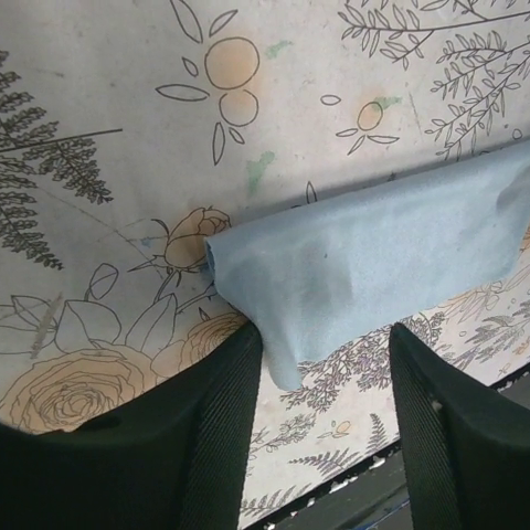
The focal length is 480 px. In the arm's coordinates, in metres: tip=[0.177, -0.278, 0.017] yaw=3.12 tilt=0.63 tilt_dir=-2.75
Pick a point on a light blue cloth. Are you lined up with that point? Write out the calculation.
Light blue cloth: pixel (354, 260)
Where the gripper would land if lowered vertically: (308, 311)
Gap right in the image ≈ 0.018 m
Gap up in the image ≈ 0.013 m
Image right, in the arm's axes = (cos(yaw), sin(yaw)) = (cos(3.12), sin(3.12)) = (-1.000, 0.022)
Image up, in the arm's axes = (-sin(yaw), cos(yaw)) = (-0.022, -1.000)
Move = gap right · image right + gap up · image up = 0.018 · (-1.000, 0.022) + 0.013 · (-0.022, -1.000) = (-0.018, -0.013) m
Goal = tip + move = (0.177, -0.278) + (-0.018, -0.013) = (0.159, -0.291) m
Length of the move = √((-0.018)² + (-0.013)²) = 0.022 m
Lined up (within 0.02 m)? 0.022 ≥ 0.02, so no
